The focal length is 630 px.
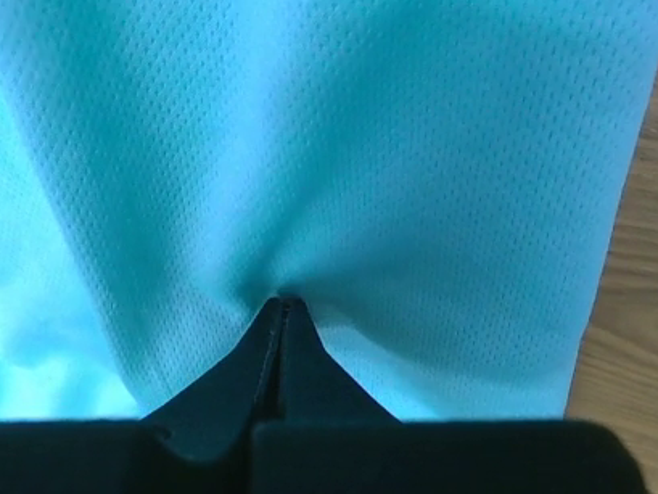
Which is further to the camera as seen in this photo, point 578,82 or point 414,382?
point 414,382

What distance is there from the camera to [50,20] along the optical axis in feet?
0.322

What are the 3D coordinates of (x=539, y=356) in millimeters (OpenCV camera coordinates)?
(45, 23, 136)

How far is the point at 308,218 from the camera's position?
0.118 m

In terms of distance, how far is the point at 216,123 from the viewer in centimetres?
11.1

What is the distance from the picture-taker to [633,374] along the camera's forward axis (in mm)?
141

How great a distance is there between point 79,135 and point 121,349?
2.47 inches

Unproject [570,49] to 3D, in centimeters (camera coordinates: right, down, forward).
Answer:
(3.3, -2.7, 8.6)

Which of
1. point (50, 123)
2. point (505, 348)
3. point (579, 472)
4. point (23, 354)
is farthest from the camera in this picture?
point (23, 354)

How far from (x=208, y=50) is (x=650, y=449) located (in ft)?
0.473

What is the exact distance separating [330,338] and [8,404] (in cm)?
11.5

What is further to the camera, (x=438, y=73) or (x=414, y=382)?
(x=414, y=382)

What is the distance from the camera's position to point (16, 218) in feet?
0.462

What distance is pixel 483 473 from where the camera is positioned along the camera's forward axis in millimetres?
33

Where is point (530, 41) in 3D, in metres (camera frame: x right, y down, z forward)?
(0.028, -0.028, 0.086)

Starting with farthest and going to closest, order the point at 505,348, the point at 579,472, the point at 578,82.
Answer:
the point at 505,348
the point at 578,82
the point at 579,472

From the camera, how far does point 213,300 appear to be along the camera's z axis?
140 millimetres

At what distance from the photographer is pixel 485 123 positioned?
9.8 cm

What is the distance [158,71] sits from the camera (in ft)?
0.345

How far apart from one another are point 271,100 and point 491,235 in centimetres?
4.6

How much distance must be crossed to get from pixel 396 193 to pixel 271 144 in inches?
0.92

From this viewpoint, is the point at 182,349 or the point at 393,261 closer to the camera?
the point at 393,261

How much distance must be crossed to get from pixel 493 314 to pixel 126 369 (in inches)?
3.66
